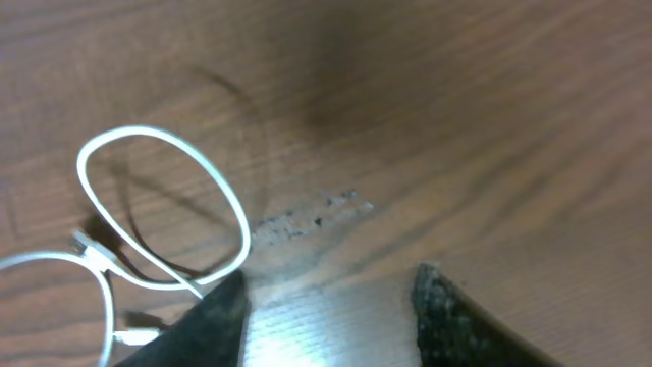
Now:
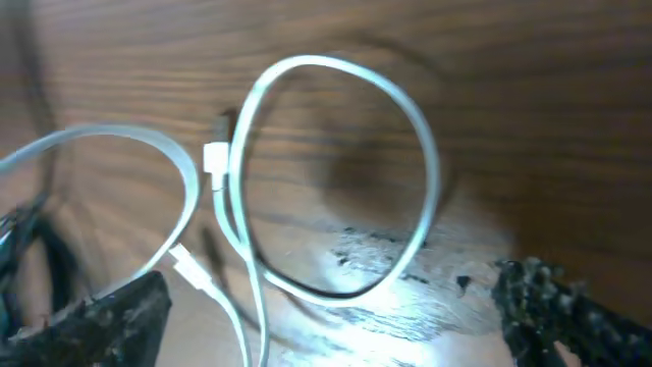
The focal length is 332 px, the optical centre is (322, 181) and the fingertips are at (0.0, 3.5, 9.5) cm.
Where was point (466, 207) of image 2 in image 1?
[301, 183]
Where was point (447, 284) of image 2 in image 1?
[312, 228]
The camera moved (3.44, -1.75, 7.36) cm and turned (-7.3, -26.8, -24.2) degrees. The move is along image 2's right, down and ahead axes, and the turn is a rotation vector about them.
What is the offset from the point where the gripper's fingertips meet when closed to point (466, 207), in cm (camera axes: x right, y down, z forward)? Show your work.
Match in image 1: (301, 183)
Lens distortion: small
Without the rotation = (301, 183) rotated by (7.3, 26.8, 24.2) degrees = (471, 165)
Disparity in y = 165 - 207 = -42 px
Pixels from centre = 165 - 181 = -16 px
Depth = (focal length × move down - pixels from centre × move ahead) / disparity = (332 × (-1.75) - (-16) × 7.36) / (-42) = (-581 - (-117.76)) / (-42) = -463.24 / (-42) = 11.0 cm
Right of the camera = (x - centre x) × depth / focal length = (466 - 322) × 11.0 / 332 = 4.8 cm
Down from the camera = (y - centre y) × depth / focal length = (207 - 181) × 11.0 / 332 = 0.9 cm
From the fingertips = (right, down, depth) - fingertips = (4.8, 0.9, 11.0) - (0.0, 3.5, 9.5) = (4.8, -2.6, 1.5) cm
Would the fingertips close on that exact spot? no
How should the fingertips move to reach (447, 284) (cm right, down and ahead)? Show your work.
Match in image 1: (312, 228)
Lens distortion: small
Without the rotation = (312, 228) rotated by (7.3, 26.8, 24.2) degrees = (460, 214)
Disparity in y = 214 - 284 = -70 px
Pixels from centre = 214 - 181 = 33 px
Depth = (focal length × move down - pixels from centre × move ahead) / disparity = (332 × (-1.75) - 33 × 7.36) / (-70) = (-581 - 242.88) / (-70) = -823.88 / (-70) = 11.8 cm
Right of the camera = (x - centre x) × depth / focal length = (447 - 322) × 11.8 / 332 = 4.4 cm
Down from the camera = (y - centre y) × depth / focal length = (284 - 181) × 11.8 / 332 = 3.7 cm
From the fingertips = (right, down, depth) - fingertips = (4.4, 3.7, 11.8) - (0.0, 3.5, 9.5) = (4.4, 0.2, 2.3) cm
Would the fingertips close on that exact spot? no
